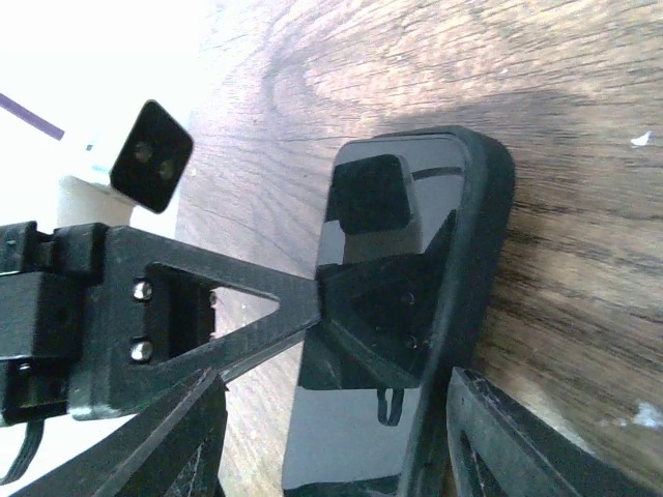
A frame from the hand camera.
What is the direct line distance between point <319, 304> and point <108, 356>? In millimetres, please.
72 millimeters
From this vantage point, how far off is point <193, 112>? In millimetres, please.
420 millimeters
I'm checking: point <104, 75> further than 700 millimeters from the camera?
nope
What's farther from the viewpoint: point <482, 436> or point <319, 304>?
point <319, 304>
